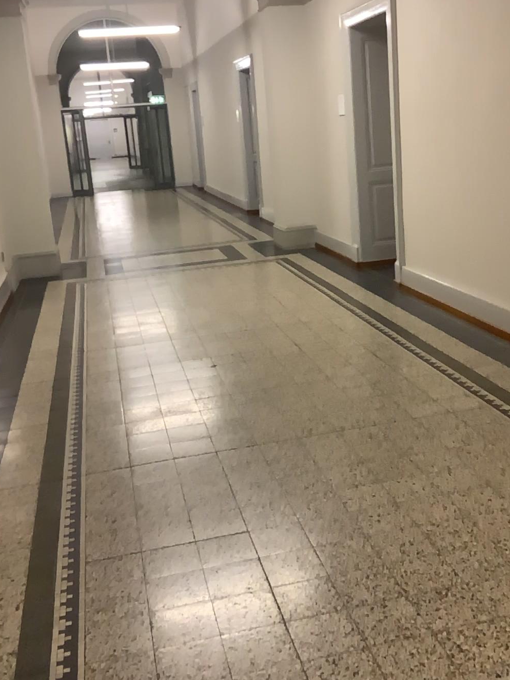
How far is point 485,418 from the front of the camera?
4012 mm

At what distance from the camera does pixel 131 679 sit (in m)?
2.39

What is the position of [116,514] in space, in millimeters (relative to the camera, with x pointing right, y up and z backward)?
(-553, -694, -3372)

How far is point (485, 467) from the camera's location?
348cm

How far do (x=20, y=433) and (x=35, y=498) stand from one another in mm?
826

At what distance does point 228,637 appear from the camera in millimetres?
2532

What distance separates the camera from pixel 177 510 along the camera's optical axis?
3.36 m

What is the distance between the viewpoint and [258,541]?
3.07 metres

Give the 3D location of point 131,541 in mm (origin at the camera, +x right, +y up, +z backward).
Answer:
(-458, -748, -3148)

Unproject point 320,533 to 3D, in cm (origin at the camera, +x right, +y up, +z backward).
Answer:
(24, -71, -309)

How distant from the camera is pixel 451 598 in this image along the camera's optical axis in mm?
2605

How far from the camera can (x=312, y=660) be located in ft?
7.85

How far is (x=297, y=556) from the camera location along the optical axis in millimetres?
2945
